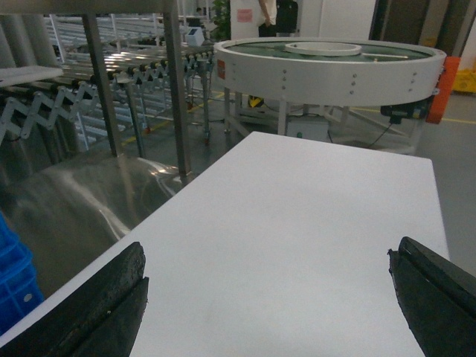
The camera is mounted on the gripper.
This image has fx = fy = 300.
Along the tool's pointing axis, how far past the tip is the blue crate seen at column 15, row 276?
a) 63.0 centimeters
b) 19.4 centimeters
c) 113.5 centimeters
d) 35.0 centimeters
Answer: b)
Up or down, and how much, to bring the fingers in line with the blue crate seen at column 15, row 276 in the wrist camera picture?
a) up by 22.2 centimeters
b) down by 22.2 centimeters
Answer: b)
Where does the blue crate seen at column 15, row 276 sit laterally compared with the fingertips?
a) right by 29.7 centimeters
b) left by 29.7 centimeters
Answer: b)
